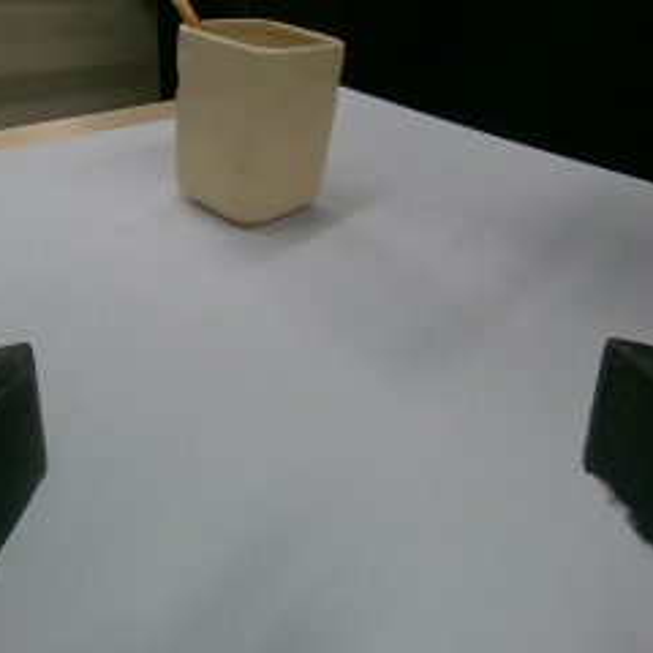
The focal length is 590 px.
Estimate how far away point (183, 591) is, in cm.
18.2
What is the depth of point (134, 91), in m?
1.806
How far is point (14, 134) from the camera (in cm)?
54.0
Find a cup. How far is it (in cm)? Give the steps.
Position in the image: (257, 123)
Edge pixels: (175, 106), (331, 131)
Apparent size = sqrt((331 - 175)^2 + (131 - 106)^2) = 158 px
True size ≈ 10.0 cm
Depth = focal length * true size / apparent size = 590 * 10.0 / 158 = 37.3 cm
